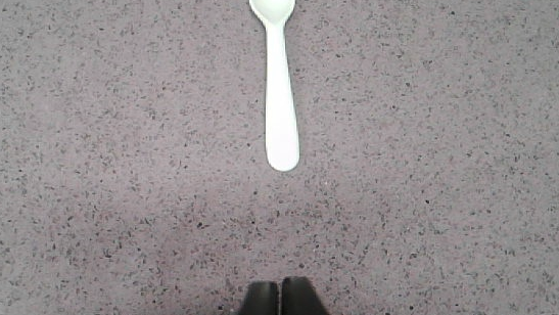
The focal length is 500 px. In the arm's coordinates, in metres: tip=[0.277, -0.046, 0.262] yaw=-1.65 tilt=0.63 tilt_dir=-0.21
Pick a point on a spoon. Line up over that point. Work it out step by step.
Spoon: pixel (279, 76)
Spot straight below the gripper: (241, 311)
Error right in the image ≈ 0.022 m
Error up in the image ≈ 0.152 m
Image right, in the arm's axes = (cos(yaw), sin(yaw)) = (cos(-1.65), sin(-1.65)) = (-0.079, -0.997)
Image up, in the arm's axes = (-sin(yaw), cos(yaw)) = (0.997, -0.079)
Move = error right × image right + error up × image up = 0.022 × (-0.079, -0.997) + 0.152 × (0.997, -0.079) = (0.150, -0.034) m
Target = tip + move = (0.277, -0.046) + (0.150, -0.034) = (0.427, -0.080) m
Length of the move = √(0.150² + (-0.034)²) = 0.154 m
Already lined up (within 0.02 m)? 0.154 ≥ 0.02, so no
